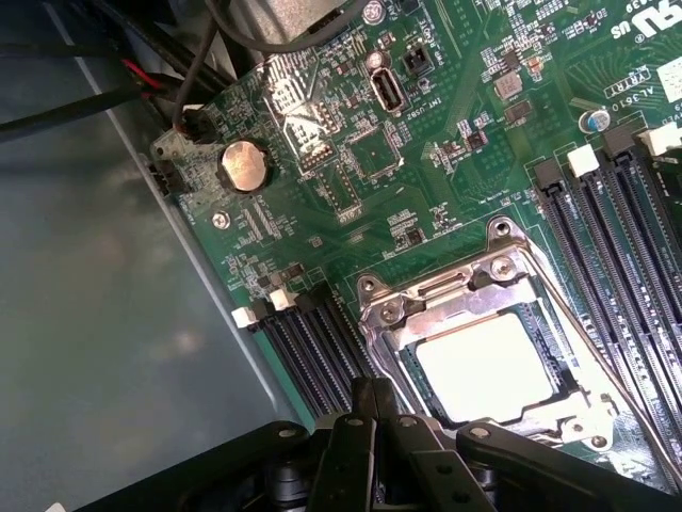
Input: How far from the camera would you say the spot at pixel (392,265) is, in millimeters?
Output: Estimated at 169 mm.
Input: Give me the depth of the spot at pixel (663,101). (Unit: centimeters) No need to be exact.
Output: About 13 cm from the camera.
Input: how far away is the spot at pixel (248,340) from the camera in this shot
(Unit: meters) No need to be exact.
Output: Close to 0.19 m.
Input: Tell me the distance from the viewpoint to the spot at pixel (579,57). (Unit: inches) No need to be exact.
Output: 5 in from the camera.
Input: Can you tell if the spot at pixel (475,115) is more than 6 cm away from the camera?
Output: Yep.
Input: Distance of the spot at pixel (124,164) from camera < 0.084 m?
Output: Nope.
